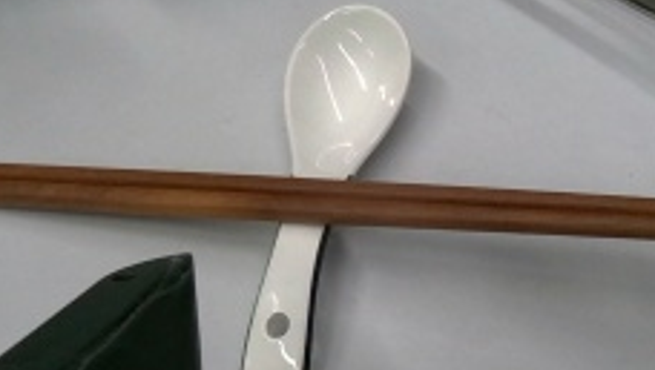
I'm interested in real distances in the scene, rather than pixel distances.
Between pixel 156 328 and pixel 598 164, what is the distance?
14.4 cm

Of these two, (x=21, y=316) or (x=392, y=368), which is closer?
(x=392, y=368)

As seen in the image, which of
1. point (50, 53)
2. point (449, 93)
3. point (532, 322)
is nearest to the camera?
point (532, 322)

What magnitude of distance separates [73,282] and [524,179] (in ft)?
0.448

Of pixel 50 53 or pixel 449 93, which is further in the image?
pixel 50 53

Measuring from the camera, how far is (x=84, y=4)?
1.007ft

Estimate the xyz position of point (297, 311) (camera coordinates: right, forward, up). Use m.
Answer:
(-0.007, 0.154, -0.031)

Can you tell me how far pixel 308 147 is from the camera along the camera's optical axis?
0.629 ft

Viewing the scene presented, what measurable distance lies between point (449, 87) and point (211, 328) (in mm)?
112

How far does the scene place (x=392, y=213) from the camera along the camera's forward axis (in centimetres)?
15.5

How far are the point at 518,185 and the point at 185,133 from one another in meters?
0.117

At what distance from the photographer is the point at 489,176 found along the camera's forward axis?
0.184 meters

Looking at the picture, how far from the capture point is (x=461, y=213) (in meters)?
0.147

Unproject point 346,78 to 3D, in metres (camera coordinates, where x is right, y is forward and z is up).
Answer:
(0.007, 0.205, 0.034)

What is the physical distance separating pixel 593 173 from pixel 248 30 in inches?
5.99

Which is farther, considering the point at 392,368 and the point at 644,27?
the point at 644,27

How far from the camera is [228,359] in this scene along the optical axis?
0.532ft

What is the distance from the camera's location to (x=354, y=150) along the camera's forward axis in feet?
0.609

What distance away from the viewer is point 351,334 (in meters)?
0.159

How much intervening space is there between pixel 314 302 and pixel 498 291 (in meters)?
0.047

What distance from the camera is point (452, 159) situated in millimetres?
192

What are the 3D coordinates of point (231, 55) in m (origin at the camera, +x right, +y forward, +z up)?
(-0.036, 0.255, 0.050)

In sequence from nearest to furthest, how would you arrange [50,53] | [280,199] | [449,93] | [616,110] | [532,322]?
1. [532,322]
2. [280,199]
3. [616,110]
4. [449,93]
5. [50,53]
